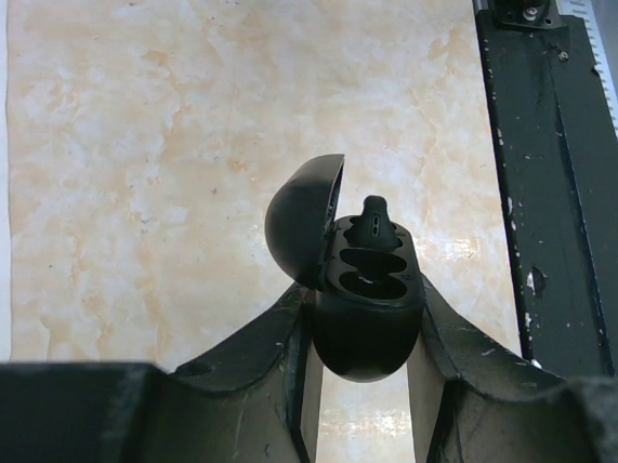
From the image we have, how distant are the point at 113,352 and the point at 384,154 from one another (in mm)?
233

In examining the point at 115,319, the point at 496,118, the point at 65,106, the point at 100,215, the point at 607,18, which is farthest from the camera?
the point at 607,18

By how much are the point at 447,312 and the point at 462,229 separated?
0.262 meters

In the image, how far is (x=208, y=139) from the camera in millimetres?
357

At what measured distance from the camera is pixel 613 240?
352 millimetres

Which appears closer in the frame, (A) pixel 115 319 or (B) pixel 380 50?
(A) pixel 115 319

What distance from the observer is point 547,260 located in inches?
13.55

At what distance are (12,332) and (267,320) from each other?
25.9 cm

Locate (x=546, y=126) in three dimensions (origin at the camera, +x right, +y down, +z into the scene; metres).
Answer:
(0.209, -0.093, 0.390)

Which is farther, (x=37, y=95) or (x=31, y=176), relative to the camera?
(x=37, y=95)

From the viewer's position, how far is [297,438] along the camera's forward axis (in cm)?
8.4

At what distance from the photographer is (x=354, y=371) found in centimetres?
9.9

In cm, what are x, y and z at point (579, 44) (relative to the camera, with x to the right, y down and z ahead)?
(26.6, -18.4, 42.7)

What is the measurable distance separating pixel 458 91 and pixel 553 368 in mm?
240

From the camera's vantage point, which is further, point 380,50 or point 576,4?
point 576,4

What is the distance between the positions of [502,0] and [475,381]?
1.547ft

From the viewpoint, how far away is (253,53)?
38.9 cm

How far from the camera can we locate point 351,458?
287mm

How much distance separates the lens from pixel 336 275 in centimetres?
9.9

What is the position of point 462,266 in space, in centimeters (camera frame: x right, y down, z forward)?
(11.5, 2.6, 33.8)

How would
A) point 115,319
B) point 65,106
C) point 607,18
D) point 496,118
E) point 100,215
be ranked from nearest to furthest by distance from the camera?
point 115,319, point 100,215, point 65,106, point 496,118, point 607,18

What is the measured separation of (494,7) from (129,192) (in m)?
0.368

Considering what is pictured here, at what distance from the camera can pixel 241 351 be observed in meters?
0.085
